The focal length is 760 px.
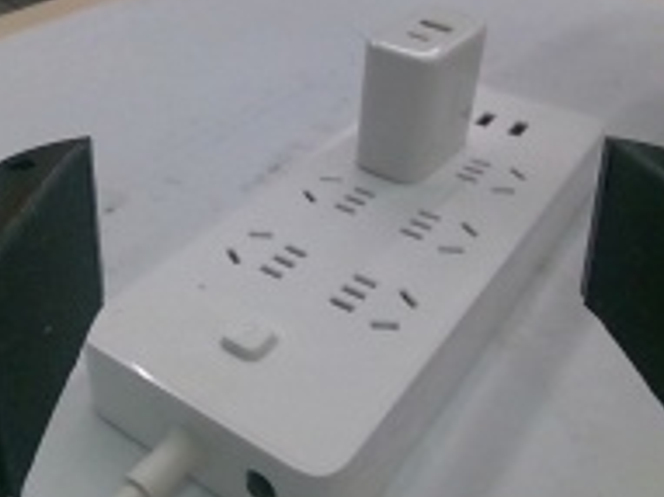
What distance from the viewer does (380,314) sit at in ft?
0.716

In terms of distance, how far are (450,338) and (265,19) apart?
0.339 m

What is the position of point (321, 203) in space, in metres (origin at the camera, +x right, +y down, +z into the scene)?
(-0.004, -0.016, 0.262)

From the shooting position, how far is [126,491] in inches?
7.26

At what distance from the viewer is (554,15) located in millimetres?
505

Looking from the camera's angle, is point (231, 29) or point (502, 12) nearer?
point (231, 29)

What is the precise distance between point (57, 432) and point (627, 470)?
0.159 m

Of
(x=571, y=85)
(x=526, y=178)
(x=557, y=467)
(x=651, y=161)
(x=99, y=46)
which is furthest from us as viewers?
(x=99, y=46)

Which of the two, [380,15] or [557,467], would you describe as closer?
[557,467]

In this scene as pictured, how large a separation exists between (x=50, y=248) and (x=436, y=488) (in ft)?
0.490

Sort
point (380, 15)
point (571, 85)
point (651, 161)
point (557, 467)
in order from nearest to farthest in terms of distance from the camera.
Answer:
point (651, 161) < point (557, 467) < point (571, 85) < point (380, 15)

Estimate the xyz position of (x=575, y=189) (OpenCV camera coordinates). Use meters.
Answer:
(0.093, -0.023, 0.297)

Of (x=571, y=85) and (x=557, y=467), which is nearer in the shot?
(x=557, y=467)

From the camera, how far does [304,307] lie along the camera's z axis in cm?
21.9

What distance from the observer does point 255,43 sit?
0.455 meters

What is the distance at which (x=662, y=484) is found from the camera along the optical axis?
213 mm

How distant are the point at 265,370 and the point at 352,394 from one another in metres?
0.023

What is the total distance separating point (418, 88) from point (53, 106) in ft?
0.729

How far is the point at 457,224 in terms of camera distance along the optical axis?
254 mm

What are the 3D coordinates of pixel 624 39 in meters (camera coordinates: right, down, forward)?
(0.181, -0.130, 0.472)

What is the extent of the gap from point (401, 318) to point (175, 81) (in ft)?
0.811

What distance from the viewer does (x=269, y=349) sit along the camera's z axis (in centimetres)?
20.5

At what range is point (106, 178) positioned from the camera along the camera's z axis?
0.327m
